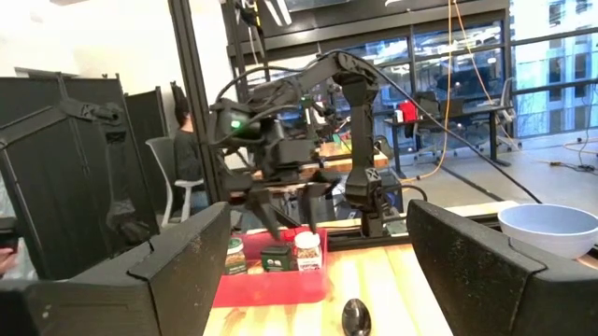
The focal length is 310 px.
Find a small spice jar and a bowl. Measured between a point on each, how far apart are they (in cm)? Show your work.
Small spice jar: at (310, 248), depth: about 54.7 cm
Bowl: at (565, 242), depth: about 50.3 cm
Gap in the image plane: about 42.4 cm
Depth gap = 54.7 - 50.3 = 4.4 cm
Distance = sqrt(gap in the image plane^2 + depth gap^2) = sqrt(42.4^2 + 4.4^2) = 42.6 cm
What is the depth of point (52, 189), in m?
2.484
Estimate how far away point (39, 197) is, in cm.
236.3
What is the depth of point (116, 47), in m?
3.624
